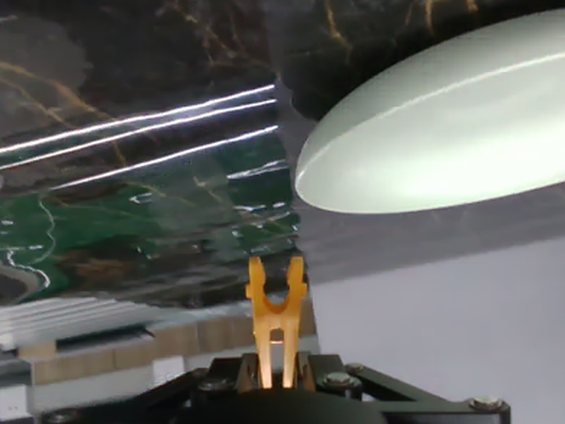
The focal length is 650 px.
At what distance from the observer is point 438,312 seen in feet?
3.21

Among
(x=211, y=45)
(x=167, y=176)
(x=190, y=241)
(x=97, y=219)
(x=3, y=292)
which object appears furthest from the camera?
(x=3, y=292)

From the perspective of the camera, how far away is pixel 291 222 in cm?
50.2

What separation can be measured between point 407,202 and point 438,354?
65.9 centimetres

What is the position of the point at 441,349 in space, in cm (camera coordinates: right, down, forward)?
(23.6, 20.4, 97.4)

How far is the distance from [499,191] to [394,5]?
196 mm

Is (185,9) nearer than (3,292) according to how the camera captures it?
Yes

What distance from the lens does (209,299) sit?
84.8 cm

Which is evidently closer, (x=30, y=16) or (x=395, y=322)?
(x=30, y=16)

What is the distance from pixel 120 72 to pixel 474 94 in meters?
0.16

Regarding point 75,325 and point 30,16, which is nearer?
point 30,16

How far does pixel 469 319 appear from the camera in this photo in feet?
3.17

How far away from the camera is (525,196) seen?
547 mm

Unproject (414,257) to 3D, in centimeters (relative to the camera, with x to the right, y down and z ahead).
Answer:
(16.0, 5.5, 78.9)

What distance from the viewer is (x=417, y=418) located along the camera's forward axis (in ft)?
0.41

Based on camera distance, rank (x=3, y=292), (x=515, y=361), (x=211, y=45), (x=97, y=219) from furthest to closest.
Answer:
(x=515, y=361), (x=3, y=292), (x=97, y=219), (x=211, y=45)

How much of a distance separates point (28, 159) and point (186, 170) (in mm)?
81

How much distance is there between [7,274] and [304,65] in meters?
0.36

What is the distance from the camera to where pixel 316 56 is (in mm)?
243

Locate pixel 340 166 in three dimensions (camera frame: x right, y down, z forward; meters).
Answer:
(0.028, -0.022, 0.313)

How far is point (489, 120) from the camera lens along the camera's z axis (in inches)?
13.27

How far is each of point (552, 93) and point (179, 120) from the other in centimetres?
18.1

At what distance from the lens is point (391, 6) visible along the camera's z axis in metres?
0.22
